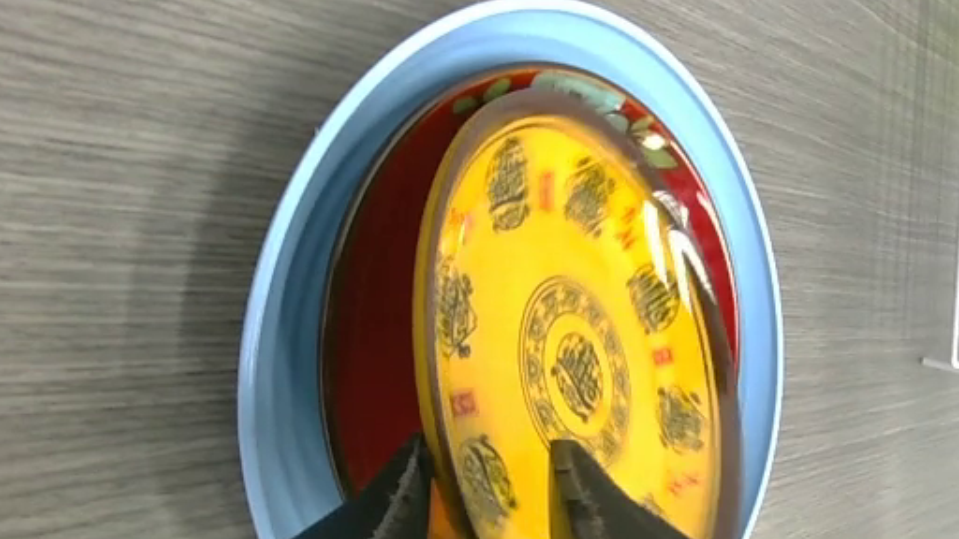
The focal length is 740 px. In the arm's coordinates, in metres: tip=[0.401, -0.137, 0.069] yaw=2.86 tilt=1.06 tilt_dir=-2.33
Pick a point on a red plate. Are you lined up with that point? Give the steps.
Red plate: at (369, 339)
Going straight down, the gripper lands at: (458, 446)
Gap right in the picture ≈ -0.015 m
Gap up in the picture ≈ 0.024 m
Picture right, in the arm's axes = (cos(yaw), sin(yaw)) = (cos(2.86), sin(2.86)) = (-0.961, 0.278)
Picture up, in the arm's axes = (-sin(yaw), cos(yaw)) = (-0.278, -0.961)
Move = gap right × picture right + gap up × picture up = -0.015 × (-0.961, 0.278) + 0.024 × (-0.278, -0.961) = (0.008, -0.027) m
Target = tip + move = (0.401, -0.137) + (0.008, -0.027) = (0.409, -0.164) m
Distance to move = √(0.008² + (-0.027)²) = 0.028 m
Lined up (within 0.02 m)? 0.028 ≥ 0.02, so no
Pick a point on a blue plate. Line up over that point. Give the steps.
Blue plate: at (285, 395)
Going straight down, the gripper lands at: (458, 446)
Gap right in the picture ≈ -0.031 m
Gap up in the picture ≈ 0.012 m
Picture right, in the arm's axes = (cos(yaw), sin(yaw)) = (cos(2.86), sin(2.86)) = (-0.961, 0.278)
Picture up, in the arm's axes = (-sin(yaw), cos(yaw)) = (-0.278, -0.961)
Move = gap right × picture right + gap up × picture up = -0.031 × (-0.961, 0.278) + 0.012 × (-0.278, -0.961) = (0.026, -0.020) m
Target = tip + move = (0.401, -0.137) + (0.026, -0.020) = (0.427, -0.157) m
Distance to move = √(0.026² + (-0.020)²) = 0.033 m
Lined up before moving (within 0.02 m)? 0.033 ≥ 0.02, so no
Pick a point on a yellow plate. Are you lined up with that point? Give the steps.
Yellow plate: at (566, 339)
Going straight down, the gripper lands at: (458, 446)
Gap right in the picture ≈ 0.047 m
Gap up in the picture ≈ 0.025 m
Picture right, in the arm's axes = (cos(yaw), sin(yaw)) = (cos(2.86), sin(2.86)) = (-0.961, 0.278)
Picture up, in the arm's axes = (-sin(yaw), cos(yaw)) = (-0.278, -0.961)
Move = gap right × picture right + gap up × picture up = 0.047 × (-0.961, 0.278) + 0.025 × (-0.278, -0.961) = (-0.052, -0.011) m
Target = tip + move = (0.401, -0.137) + (-0.052, -0.011) = (0.349, -0.148) m
Distance to move = √((-0.052)² + (-0.011)²) = 0.053 m
Lined up (within 0.02 m)? 0.053 ≥ 0.02, so no
